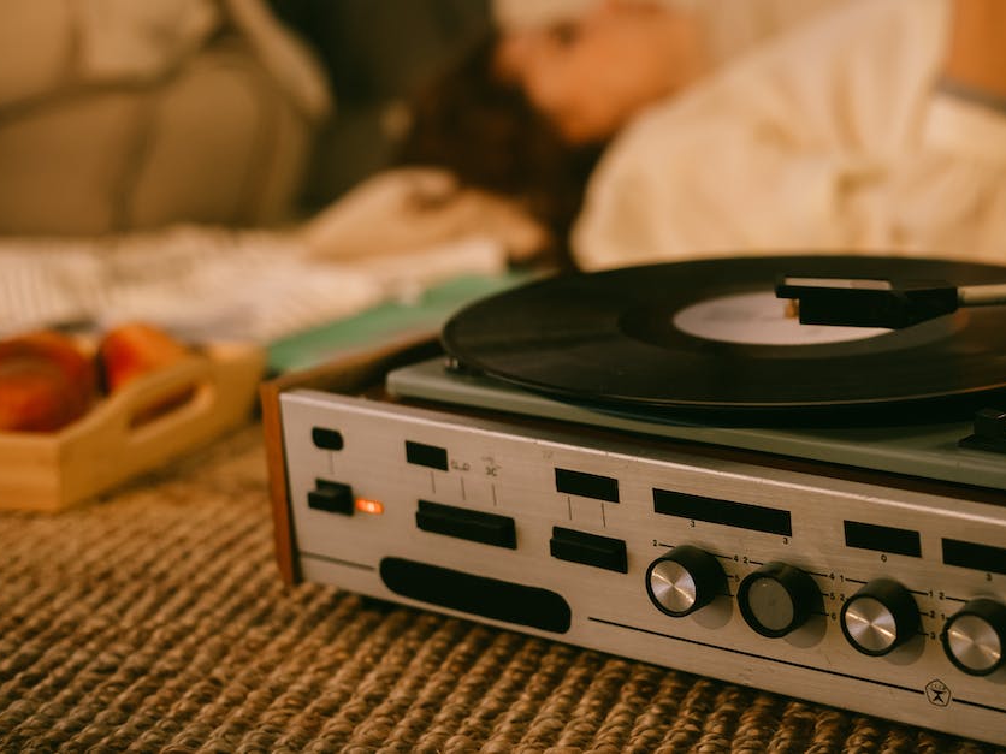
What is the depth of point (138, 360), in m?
1.178
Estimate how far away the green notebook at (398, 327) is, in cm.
141.4
